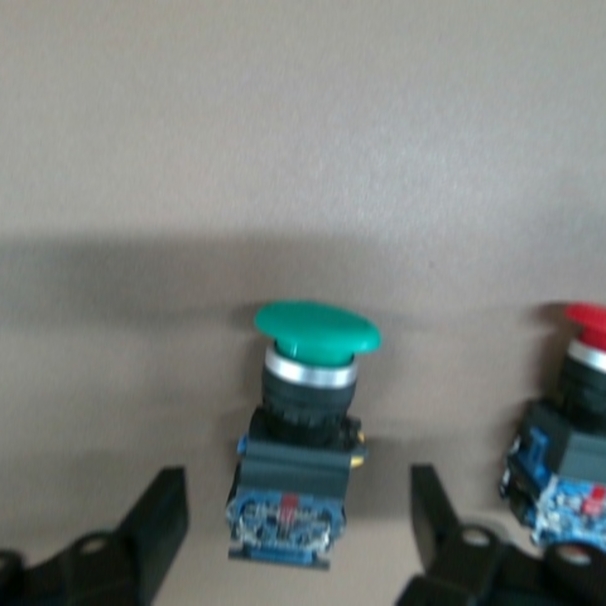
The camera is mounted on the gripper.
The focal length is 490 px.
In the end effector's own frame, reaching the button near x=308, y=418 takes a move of 0 cm right, 3 cm up and 2 cm back.
